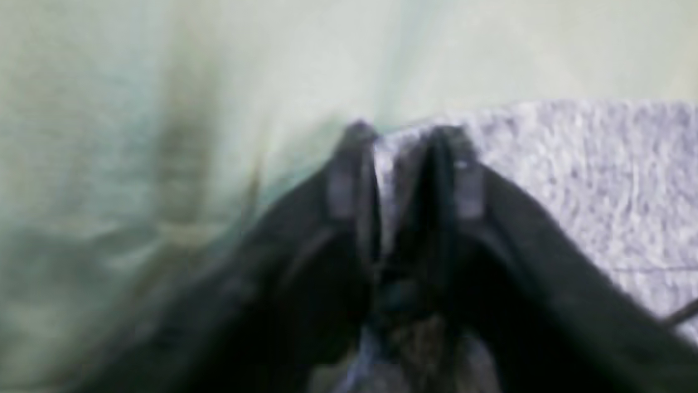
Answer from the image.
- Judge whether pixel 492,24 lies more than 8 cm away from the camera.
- yes
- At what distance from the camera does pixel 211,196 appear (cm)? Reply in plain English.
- Looking through the camera, pixel 211,196 is about 12.0 cm away.
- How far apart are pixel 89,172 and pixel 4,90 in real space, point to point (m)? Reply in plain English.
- Pixel 89,172 and pixel 4,90 are 0.026 m apart.
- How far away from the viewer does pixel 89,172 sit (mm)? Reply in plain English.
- In camera coordinates, pixel 89,172 has a depth of 115 mm.
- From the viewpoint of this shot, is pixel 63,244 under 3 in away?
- no
